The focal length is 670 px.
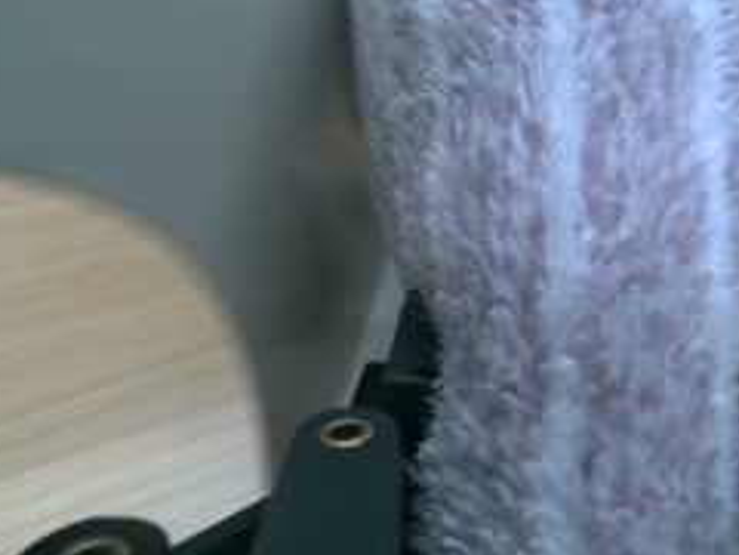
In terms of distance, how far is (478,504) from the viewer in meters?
0.065

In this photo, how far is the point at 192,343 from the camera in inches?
7.21

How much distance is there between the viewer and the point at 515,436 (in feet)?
0.212

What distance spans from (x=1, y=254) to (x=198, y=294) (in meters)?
0.061

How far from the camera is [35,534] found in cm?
15.4

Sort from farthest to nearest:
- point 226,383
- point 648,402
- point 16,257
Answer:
point 16,257 → point 226,383 → point 648,402

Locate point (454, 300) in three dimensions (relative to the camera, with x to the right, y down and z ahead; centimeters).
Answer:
(1.0, 0.3, 7.5)

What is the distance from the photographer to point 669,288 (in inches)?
2.58

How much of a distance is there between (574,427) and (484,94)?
38 mm

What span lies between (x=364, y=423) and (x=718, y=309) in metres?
0.041

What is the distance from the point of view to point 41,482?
0.162 metres

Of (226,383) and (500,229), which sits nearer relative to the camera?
(500,229)

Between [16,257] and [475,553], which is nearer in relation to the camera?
[475,553]

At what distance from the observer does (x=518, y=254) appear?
70mm

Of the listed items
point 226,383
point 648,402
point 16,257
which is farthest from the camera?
point 16,257

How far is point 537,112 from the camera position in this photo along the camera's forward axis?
7.2cm

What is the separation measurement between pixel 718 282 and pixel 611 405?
0.019m

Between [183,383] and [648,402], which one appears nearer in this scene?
[648,402]

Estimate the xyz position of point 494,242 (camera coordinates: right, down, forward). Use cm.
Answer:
(1.4, -0.4, 7.1)

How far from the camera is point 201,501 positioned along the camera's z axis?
15.4 cm

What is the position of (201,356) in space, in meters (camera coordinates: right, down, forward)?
(-0.042, 0.020, 0.180)
